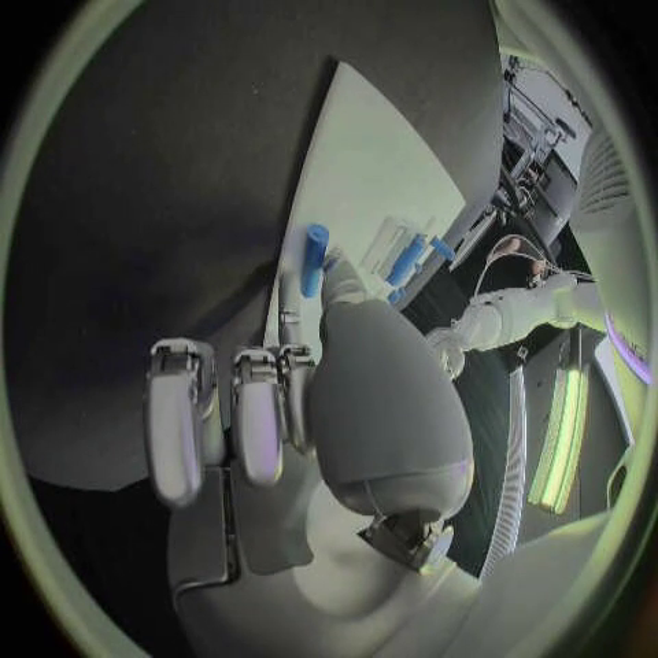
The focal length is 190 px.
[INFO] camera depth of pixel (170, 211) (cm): 5.5
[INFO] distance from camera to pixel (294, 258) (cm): 12.5
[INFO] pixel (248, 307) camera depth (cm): 13.6
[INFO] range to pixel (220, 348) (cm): 14.6
